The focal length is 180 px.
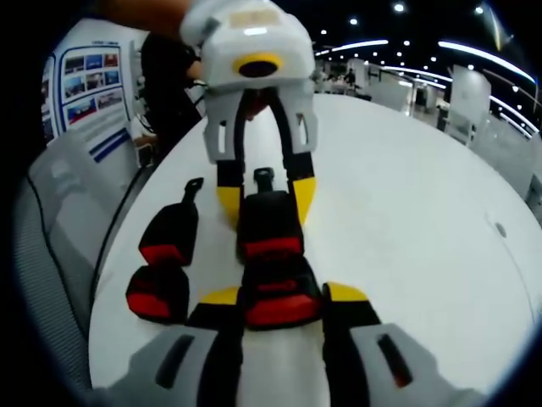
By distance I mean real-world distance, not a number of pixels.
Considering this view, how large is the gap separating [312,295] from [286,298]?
0.053 feet

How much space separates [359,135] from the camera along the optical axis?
38.5 centimetres

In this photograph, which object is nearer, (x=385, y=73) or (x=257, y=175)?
(x=257, y=175)

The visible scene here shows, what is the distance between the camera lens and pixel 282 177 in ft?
0.802

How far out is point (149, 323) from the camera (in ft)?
0.315

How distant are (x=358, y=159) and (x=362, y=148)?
6.1 centimetres

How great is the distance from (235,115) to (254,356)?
17.7 centimetres

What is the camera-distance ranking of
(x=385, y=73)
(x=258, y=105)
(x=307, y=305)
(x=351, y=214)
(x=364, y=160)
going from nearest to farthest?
(x=307, y=305) < (x=258, y=105) < (x=351, y=214) < (x=364, y=160) < (x=385, y=73)

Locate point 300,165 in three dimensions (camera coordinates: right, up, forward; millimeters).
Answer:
(20, 36, 149)

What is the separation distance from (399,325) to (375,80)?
600.4 centimetres

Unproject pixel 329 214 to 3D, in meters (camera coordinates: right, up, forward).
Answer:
(0.056, -0.007, 0.185)

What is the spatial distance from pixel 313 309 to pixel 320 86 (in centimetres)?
563.6

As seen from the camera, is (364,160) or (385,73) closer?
(364,160)

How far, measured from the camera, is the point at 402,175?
24.0cm

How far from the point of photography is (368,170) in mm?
252

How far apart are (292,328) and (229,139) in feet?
0.497

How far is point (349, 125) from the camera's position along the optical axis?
0.449 m

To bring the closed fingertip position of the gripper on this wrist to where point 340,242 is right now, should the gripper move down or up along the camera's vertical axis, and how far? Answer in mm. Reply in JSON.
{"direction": "up", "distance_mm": 29}

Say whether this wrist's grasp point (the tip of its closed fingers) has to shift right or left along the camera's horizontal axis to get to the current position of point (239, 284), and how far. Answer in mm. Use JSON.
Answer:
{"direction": "left", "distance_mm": 33}

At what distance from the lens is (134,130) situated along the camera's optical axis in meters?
1.448

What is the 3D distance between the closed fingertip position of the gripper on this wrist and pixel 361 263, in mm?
70

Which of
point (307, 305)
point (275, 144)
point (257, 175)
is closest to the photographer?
point (307, 305)

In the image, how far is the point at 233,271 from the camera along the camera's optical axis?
13.9 centimetres

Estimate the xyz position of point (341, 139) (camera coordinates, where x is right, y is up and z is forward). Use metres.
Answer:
(0.145, 0.152, 0.360)

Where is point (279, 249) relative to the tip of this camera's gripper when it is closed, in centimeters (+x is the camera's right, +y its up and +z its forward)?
(-0.2, 3.1, 0.3)

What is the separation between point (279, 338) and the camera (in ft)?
0.316

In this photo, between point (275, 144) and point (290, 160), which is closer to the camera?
point (290, 160)
